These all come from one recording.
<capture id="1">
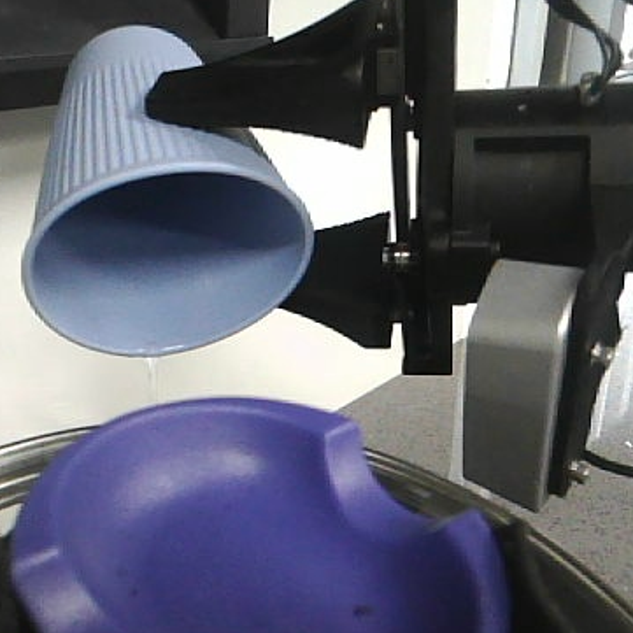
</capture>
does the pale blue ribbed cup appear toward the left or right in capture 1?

left

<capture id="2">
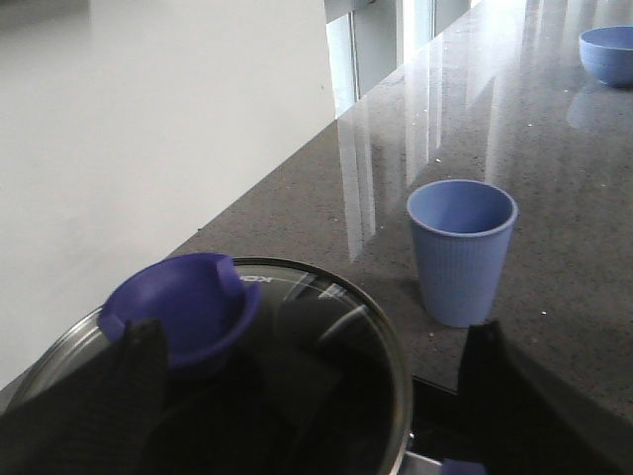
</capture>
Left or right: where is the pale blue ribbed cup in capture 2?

right

